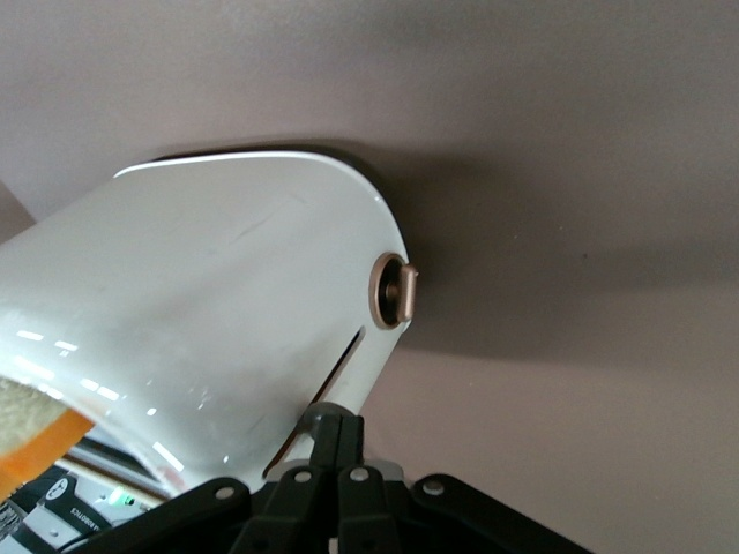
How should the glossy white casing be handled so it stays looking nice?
Handle it gently and keep hard or sharp edges away so the shiny surface doesn't get scratched.
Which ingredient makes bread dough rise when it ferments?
Yeast
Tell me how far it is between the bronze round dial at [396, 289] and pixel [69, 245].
roughly 150 millimeters
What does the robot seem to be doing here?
Operating a white appliance
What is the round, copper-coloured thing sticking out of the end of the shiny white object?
A knob
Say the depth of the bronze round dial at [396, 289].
roughly 225 millimeters
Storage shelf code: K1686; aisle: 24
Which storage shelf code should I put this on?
It should go on the shelf with code K1686.
